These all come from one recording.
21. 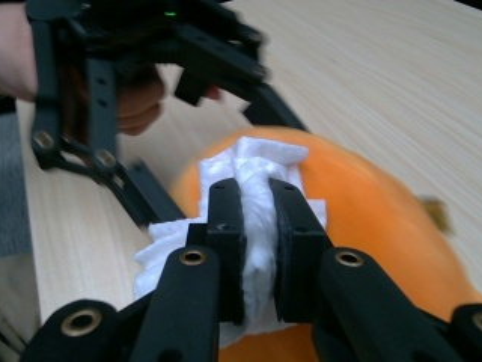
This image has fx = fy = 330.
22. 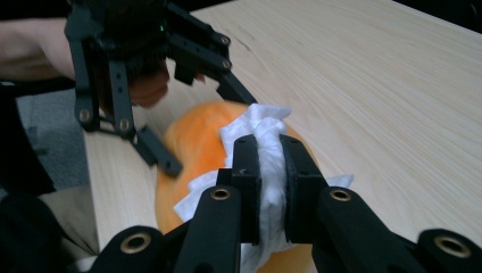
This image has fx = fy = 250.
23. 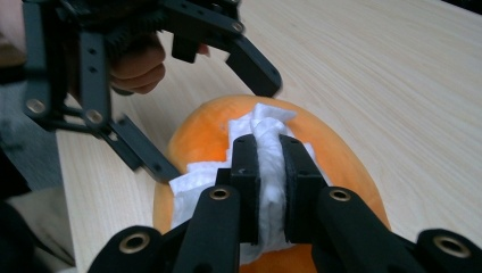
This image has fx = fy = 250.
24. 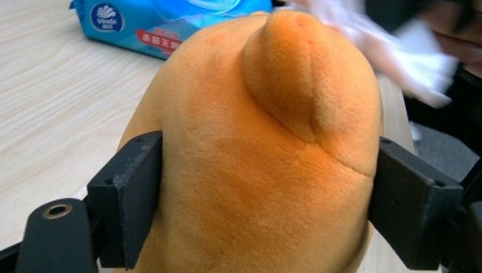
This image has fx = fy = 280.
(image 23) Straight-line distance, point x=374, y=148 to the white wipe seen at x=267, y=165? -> roughly 18.8 cm
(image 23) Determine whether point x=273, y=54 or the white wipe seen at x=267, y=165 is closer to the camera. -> the white wipe seen at x=267, y=165
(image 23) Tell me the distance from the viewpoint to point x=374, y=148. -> roughly 23.3 cm
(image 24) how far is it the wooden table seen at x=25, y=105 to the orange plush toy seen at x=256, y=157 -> roughly 21.8 cm
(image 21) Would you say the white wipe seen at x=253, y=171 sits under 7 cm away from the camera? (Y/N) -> N
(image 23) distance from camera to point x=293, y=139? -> roughly 9.6 cm
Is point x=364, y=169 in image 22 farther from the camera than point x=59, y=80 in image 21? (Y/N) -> Y
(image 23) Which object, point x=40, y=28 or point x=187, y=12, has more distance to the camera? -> point x=187, y=12
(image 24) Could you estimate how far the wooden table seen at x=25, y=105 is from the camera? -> roughly 20.6 cm
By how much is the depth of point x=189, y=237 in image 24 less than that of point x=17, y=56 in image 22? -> 14.7 cm
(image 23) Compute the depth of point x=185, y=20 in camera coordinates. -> roughly 14.7 cm
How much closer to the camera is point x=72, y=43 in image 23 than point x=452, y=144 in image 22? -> 12.7 cm
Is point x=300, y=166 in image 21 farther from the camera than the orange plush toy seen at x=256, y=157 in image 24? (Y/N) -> Y
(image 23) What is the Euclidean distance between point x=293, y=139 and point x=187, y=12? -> roughly 10.3 cm
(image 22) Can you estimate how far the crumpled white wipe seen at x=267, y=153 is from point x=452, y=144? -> roughly 26.8 cm
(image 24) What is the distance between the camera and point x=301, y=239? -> roughly 6.9 cm
